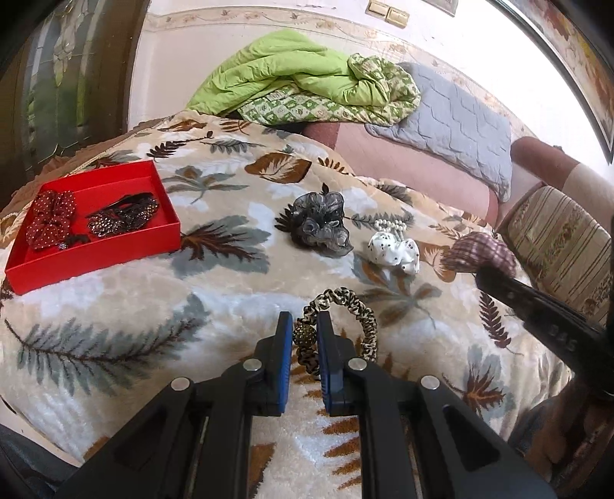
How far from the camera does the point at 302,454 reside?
12.8cm

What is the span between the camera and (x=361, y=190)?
0.533 meters

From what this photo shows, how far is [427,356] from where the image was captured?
0.701 feet

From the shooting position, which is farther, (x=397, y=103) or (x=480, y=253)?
(x=397, y=103)

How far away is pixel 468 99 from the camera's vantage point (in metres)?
0.594

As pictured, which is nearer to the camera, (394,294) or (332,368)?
(332,368)

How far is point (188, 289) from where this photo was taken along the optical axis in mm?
207

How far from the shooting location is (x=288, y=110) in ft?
2.013

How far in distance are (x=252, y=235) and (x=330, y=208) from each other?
0.121 m

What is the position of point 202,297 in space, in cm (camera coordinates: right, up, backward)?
(-9.7, -3.8, -20.6)

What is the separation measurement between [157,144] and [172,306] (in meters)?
0.493

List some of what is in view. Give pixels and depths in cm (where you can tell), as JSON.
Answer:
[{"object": "red tray", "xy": [96, 246]}, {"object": "leaf-print blanket", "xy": [215, 276], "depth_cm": 23.3}, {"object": "leopard-print scrunchie", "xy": [347, 319]}]

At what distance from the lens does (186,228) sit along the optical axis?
11.18 inches

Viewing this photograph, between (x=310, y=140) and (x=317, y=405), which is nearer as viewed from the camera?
(x=317, y=405)

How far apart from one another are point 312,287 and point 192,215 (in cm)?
19.9

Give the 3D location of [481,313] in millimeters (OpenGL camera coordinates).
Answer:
(314, -99, -327)

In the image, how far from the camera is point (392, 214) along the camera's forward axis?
0.501 m

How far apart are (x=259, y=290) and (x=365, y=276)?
0.505 ft
